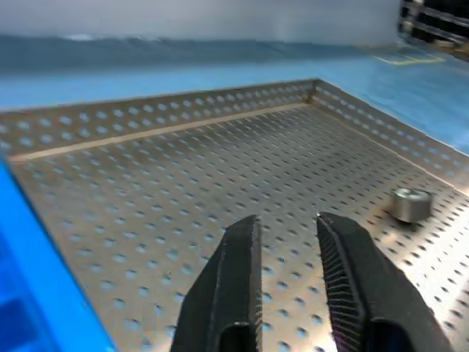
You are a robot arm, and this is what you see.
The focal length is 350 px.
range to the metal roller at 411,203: 30.5 centimeters
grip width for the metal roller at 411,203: 3.5 centimeters
